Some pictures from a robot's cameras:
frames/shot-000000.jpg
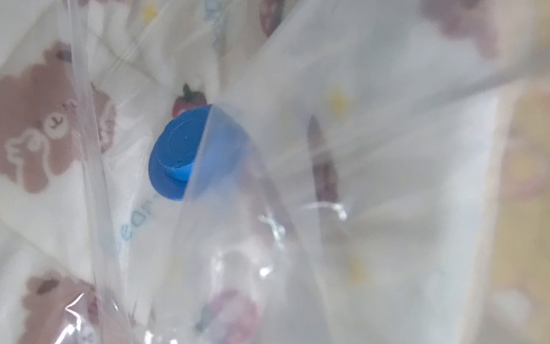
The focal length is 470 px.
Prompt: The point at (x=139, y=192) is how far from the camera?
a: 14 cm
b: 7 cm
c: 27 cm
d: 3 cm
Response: c: 27 cm

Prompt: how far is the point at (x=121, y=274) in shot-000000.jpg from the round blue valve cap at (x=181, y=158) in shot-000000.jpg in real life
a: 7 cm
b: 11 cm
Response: a: 7 cm

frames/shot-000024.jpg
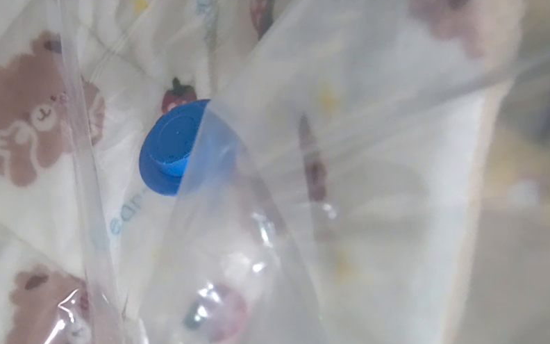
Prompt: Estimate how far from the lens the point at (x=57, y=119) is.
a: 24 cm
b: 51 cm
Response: a: 24 cm

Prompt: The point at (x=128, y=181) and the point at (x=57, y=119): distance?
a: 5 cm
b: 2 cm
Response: a: 5 cm

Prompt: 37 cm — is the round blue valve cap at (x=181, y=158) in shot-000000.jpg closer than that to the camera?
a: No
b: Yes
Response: b: Yes

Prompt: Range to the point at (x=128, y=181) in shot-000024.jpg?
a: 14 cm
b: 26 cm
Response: b: 26 cm

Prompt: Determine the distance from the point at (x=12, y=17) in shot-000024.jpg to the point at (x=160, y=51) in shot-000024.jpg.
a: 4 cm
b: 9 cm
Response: b: 9 cm

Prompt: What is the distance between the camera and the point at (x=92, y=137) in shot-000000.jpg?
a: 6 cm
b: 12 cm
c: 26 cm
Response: c: 26 cm

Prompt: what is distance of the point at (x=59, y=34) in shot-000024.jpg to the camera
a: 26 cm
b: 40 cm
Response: a: 26 cm

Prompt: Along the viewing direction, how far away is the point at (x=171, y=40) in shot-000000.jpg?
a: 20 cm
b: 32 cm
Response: b: 32 cm

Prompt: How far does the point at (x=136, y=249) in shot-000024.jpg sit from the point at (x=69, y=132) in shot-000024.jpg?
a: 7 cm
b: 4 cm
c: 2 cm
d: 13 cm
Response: a: 7 cm

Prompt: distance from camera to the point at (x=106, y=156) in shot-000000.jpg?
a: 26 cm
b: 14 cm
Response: a: 26 cm

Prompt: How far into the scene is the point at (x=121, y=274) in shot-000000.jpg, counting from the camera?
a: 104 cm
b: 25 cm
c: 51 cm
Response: b: 25 cm

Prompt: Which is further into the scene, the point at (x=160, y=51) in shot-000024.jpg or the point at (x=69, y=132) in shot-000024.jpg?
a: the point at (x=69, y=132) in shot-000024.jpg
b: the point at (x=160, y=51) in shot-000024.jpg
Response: b: the point at (x=160, y=51) in shot-000024.jpg

